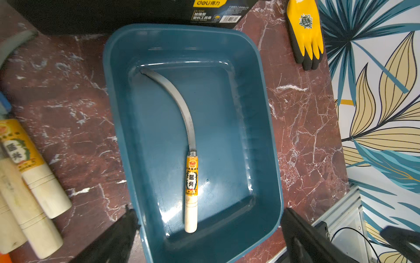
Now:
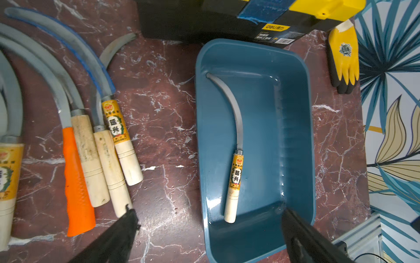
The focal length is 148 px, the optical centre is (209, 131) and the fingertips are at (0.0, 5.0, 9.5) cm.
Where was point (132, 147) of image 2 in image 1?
[49, 172]
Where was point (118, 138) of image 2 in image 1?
[22, 166]
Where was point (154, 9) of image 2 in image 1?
out of view
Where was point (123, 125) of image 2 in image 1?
[30, 148]
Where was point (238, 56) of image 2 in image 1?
[171, 43]
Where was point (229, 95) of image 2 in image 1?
[172, 90]
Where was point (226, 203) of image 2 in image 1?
[184, 212]
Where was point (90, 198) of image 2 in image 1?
out of view
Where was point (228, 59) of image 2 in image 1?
[160, 49]
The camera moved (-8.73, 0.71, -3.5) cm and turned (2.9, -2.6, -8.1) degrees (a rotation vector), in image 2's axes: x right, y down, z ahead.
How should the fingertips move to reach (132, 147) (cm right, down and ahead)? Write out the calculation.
In image 1: (49, 172)
Lens distortion: small
Corrected for the turn = (49, 172) rotated by (-2.9, 2.6, 8.1) degrees = (57, 156)
Disparity in x = 57 - 132 = -75 px
Pixels from centre = 57 - 209 = -152 px
Depth = (focal length × move right - pixels from centre × move ahead) / disparity = (148 × (-8.73) - (-152) × (-3.5)) / (-75) = (-1292.04 - 532) / (-75) = -1824.04 / (-75) = 24.3 cm
Right of the camera = (x - centre x) × depth / focal length = (132 - 209) × 24.3 / 148 = -12.6 cm
Down from the camera = (y - centre y) × depth / focal length = (147 - 131) × 24.3 / 148 = 2.6 cm
Offset = (right, down, depth) - fingertips = (-12.6, 2.6, 24.3) - (0.0, 5.0, 9.5) = (-12.6, -2.4, 14.8) cm
Between the fingers? no
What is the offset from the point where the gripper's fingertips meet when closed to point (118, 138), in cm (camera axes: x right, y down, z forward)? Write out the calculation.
In image 1: (22, 166)
Lens distortion: small
Corrected for the turn = (22, 166) rotated by (-2.9, 2.6, 8.1) degrees = (34, 147)
Disparity in x = 34 - 118 = -84 px
Pixels from centre = 34 - 209 = -175 px
Depth = (focal length × move right - pixels from centre × move ahead) / disparity = (148 × (-8.73) - (-175) × (-3.5)) / (-84) = (-1292.04 - 612.5) / (-84) = -1904.54 / (-84) = 22.7 cm
Right of the camera = (x - centre x) × depth / focal length = (118 - 209) × 22.7 / 148 = -14.0 cm
Down from the camera = (y - centre y) × depth / focal length = (138 - 131) × 22.7 / 148 = 1.1 cm
Offset = (right, down, depth) - fingertips = (-14.0, 1.1, 22.7) - (0.0, 5.0, 9.5) = (-14.0, -3.9, 13.2) cm
Between the fingers? no
